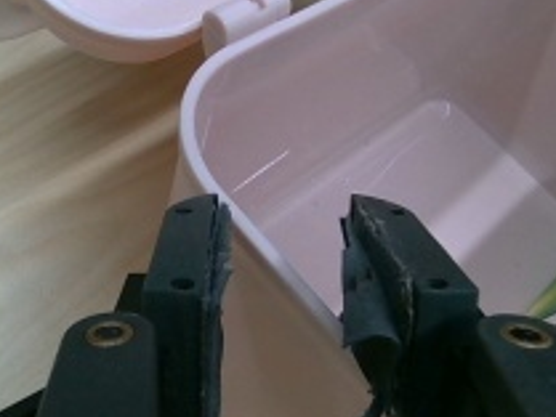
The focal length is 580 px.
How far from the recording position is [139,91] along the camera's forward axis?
266 mm

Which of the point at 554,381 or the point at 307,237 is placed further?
the point at 307,237

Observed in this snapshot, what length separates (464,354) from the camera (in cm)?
7.6

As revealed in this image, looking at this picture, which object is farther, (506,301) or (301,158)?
(506,301)

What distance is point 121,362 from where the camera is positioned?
2.54 inches

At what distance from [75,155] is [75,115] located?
2.1 cm

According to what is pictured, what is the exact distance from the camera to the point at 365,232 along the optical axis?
0.319 feet

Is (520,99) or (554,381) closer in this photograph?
(554,381)

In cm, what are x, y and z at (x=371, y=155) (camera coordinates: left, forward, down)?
(-4.5, 28.7, -2.6)

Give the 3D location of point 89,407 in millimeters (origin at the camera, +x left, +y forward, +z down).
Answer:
(19, 57, 20)

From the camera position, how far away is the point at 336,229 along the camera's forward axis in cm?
26.1

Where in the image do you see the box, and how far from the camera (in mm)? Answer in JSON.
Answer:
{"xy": [496, 46], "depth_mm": 280}

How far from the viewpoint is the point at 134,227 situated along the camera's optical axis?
0.234 metres

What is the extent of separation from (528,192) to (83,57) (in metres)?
0.231

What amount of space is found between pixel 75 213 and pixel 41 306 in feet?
0.134

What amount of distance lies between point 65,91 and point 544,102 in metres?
0.224

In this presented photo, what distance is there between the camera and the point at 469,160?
0.305 meters

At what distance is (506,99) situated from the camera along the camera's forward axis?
0.977 feet
